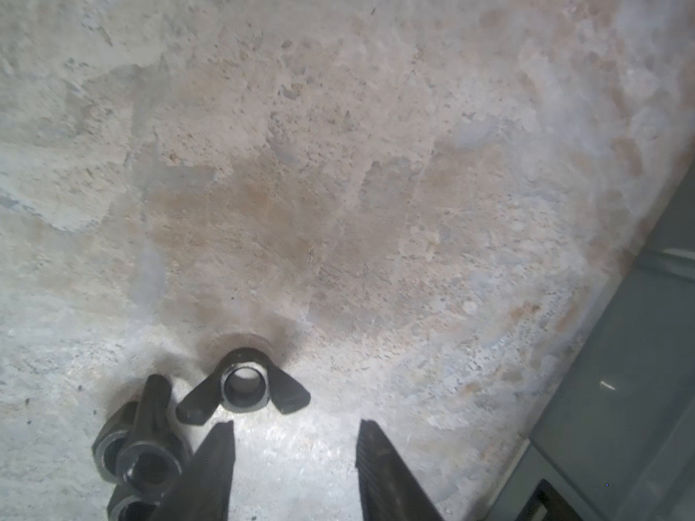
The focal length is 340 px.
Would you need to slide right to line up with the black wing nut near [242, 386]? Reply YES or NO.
NO
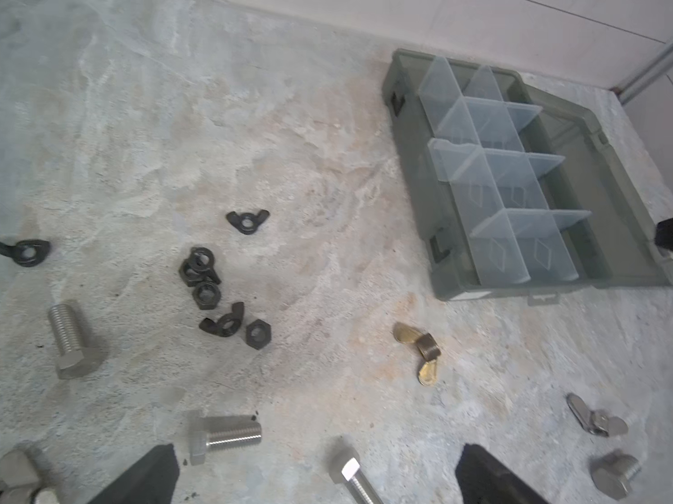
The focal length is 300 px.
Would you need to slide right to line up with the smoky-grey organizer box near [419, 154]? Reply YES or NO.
YES
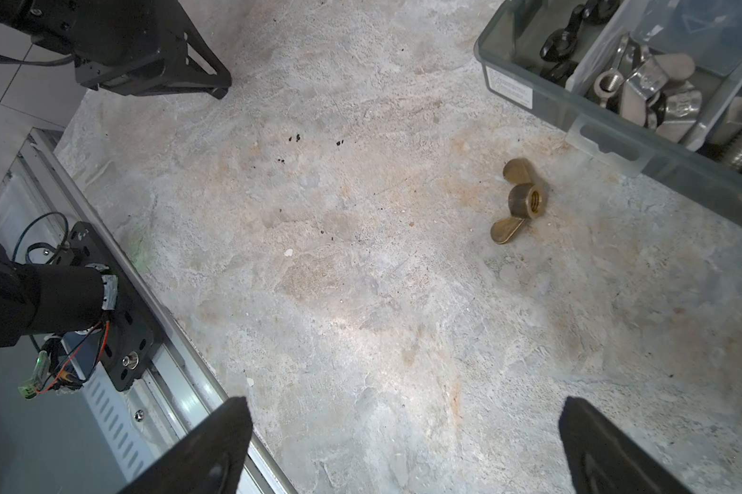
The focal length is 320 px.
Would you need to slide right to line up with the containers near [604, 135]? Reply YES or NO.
YES
